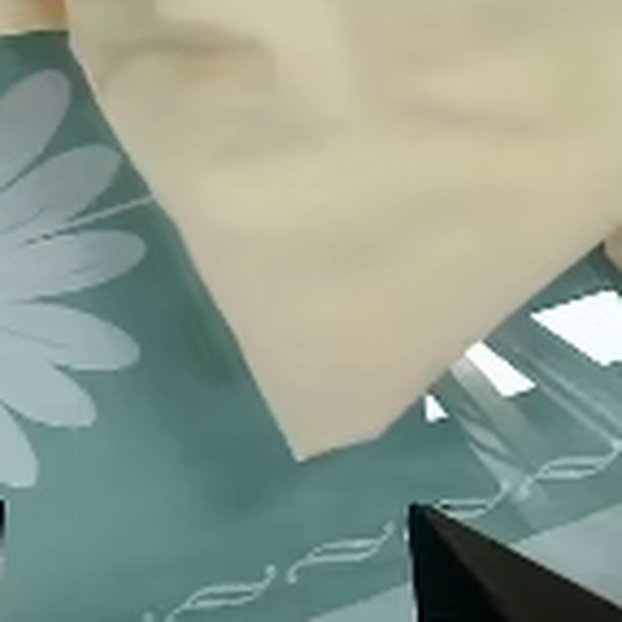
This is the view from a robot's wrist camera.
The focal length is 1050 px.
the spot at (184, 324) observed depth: 25.1cm
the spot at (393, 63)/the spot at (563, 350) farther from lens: The spot at (563, 350)
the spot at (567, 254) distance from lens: 27.8cm
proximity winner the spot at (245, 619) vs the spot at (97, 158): The spot at (97, 158)
